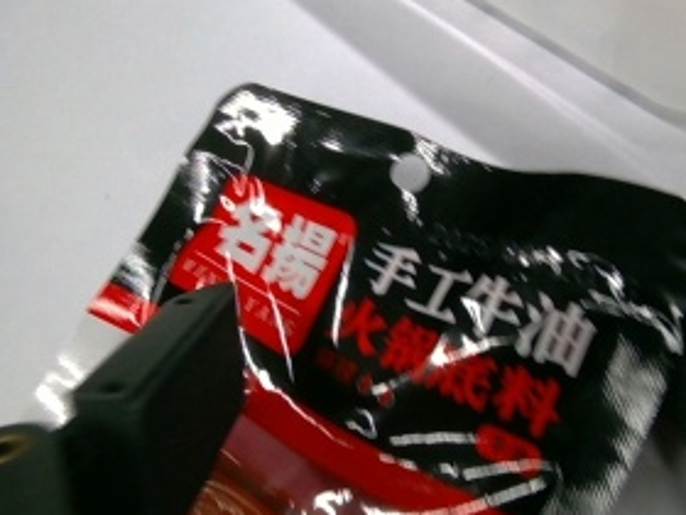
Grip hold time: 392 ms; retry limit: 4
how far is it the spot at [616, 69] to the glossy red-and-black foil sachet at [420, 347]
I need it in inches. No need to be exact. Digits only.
4
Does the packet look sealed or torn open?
The part of the packet in view looks sealed.
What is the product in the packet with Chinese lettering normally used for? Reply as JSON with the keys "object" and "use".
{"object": "packet of hot pot base", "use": "making the soup for hot pot"}
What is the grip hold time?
The grip hold time is 392 ms.
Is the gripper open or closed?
It can't be told for sure, because only part of the gripper is visible at the left edge.
